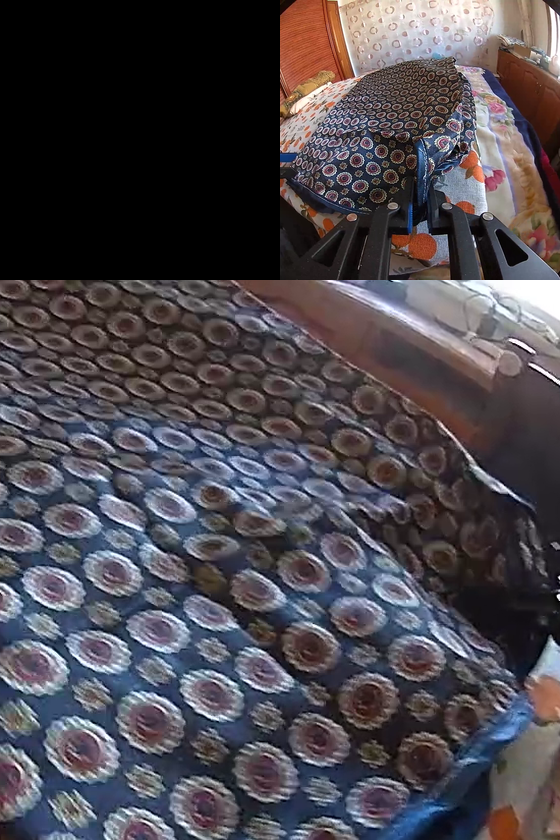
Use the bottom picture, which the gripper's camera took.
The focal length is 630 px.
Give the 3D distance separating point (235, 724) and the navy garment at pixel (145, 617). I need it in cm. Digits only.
3.8
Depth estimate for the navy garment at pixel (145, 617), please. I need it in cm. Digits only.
16.4
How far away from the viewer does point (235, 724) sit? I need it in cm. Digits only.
14.7
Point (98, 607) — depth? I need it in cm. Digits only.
16.0
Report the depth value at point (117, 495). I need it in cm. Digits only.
20.3
